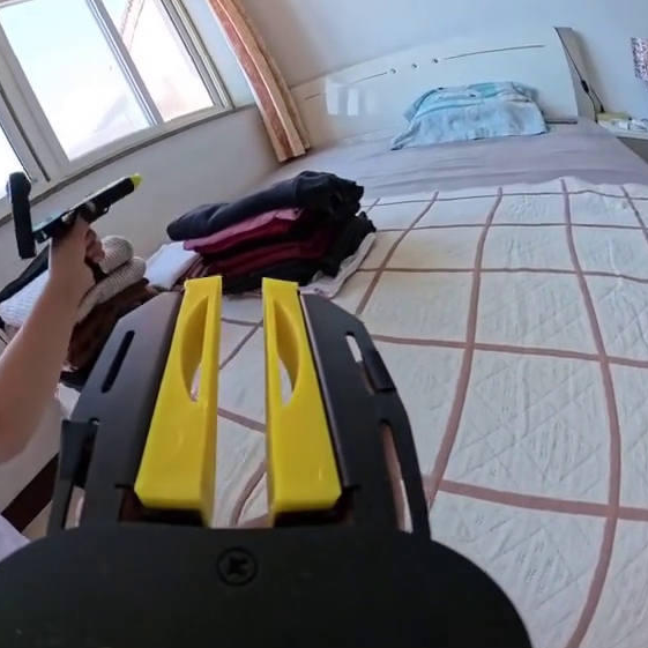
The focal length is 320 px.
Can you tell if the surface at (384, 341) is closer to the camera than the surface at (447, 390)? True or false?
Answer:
False.
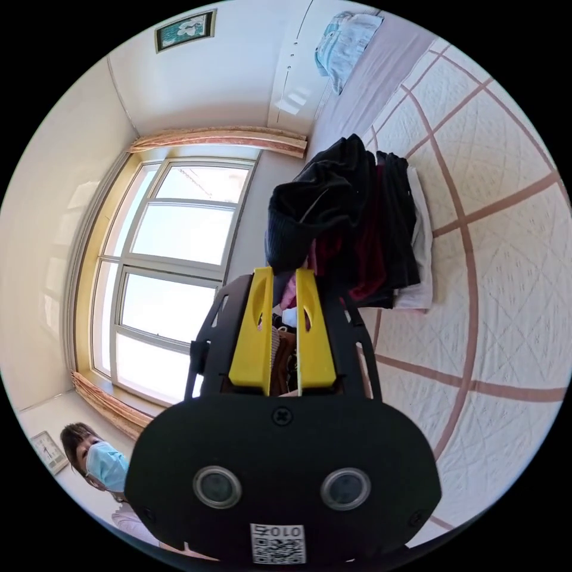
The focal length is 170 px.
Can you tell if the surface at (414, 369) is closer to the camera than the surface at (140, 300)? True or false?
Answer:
True.
